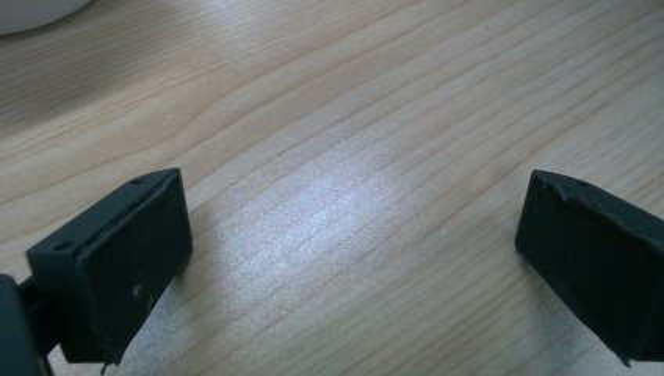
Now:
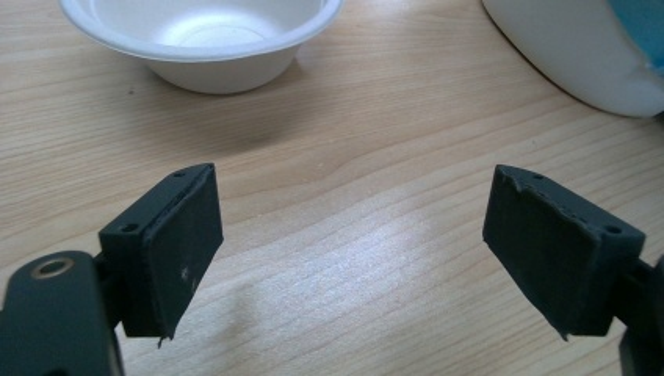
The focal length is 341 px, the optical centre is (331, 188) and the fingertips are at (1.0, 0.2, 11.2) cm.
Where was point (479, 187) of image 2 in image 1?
[408, 108]
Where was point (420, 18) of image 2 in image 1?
out of view
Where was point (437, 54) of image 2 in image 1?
out of view
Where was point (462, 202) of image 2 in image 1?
[382, 136]
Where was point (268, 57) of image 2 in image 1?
out of view
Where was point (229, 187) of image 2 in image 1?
[29, 176]
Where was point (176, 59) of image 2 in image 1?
out of view
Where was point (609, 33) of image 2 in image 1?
out of view
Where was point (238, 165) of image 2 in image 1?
[45, 139]
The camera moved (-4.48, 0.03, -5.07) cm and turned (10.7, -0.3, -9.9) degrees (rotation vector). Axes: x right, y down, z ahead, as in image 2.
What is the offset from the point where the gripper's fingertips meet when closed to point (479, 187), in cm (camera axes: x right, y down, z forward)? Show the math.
In image 1: (408, 108)
Lens distortion: small
Without the rotation = (408, 108) rotated by (-10.7, 0.3, 9.9) degrees = (415, 187)
Disparity in x = 415 - 479 = -64 px
Pixels from centre = 415 - 331 = 84 px
Depth = (focal length · move right - pixels from centre · move ahead) / disparity = (341 · (-4.48) - 84 · (-5.07)) / (-64) = (-1527.68 - (-425.88)) / (-64) = -1101.8 / (-64) = 17.2 cm
Right of the camera = (x - centre x) · depth / focal length = (479 - 331) · 17.2 / 341 = 7.5 cm
Down from the camera = (y - centre y) · depth / focal length = (187 - 188) · 17.2 / 341 = -0.1 cm
Offset = (right, down, depth) - fingertips = (7.5, -0.1, 17.2) - (1.0, 0.2, 11.2) = (6.5, -0.3, 6.0) cm
Between the fingers? no
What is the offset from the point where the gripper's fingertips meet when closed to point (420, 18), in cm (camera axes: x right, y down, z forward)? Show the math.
In image 1: out of view, so can't triangulate
Estimated depth ≈ 25.0 cm
Right of the camera = (x - centre x) · depth / focal length = (420 - 331) · 25.0 / 341 = 6.5 cm
Down from the camera = (y - centre y) · depth / focal length = (18 - 188) · 25.0 / 341 = -12.5 cm
Offset = (right, down, depth) - fingertips = (6.5, -12.5, 25.0) - (1.0, 0.2, 11.2) = (5.5, -12.7, 13.8) cm
Between the fingers? no
